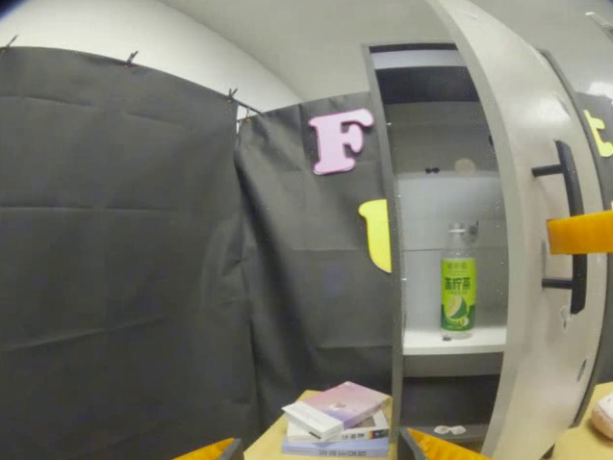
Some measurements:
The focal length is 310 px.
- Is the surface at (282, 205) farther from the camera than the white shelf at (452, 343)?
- yes
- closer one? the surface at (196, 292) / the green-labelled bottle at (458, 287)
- I'd say the green-labelled bottle at (458, 287).
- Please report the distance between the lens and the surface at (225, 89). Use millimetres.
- Looks like 1460 mm.
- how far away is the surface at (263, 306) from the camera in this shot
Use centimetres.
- About 118.5 cm.
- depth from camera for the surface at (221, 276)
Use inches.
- It's roughly 44.8 in from the lens.
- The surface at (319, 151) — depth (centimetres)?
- Somewhere near 130.5 cm.
